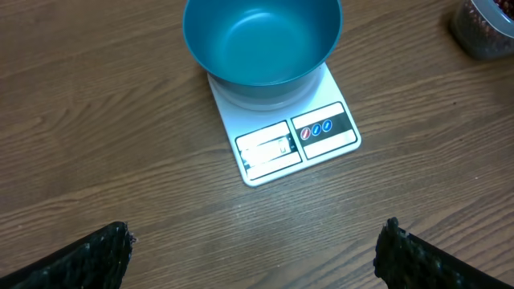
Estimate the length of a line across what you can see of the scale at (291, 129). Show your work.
True span: about 15.0 cm
Edge pixels: (226, 133), (340, 94)
Span in the image = sqrt((340 - 226)^2 + (133 - 94)^2) = 120 px
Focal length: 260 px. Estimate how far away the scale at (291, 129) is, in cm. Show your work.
Depth = focal length * true span / span in the image = 260 * 15.0 / 120 = 32.5 cm
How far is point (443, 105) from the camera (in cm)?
34.0
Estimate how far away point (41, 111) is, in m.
0.364
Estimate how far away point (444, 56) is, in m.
0.362
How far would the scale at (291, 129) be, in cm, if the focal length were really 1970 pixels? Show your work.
Depth = focal length * true span / span in the image = 1970 * 15.0 / 120 = 246.2 cm
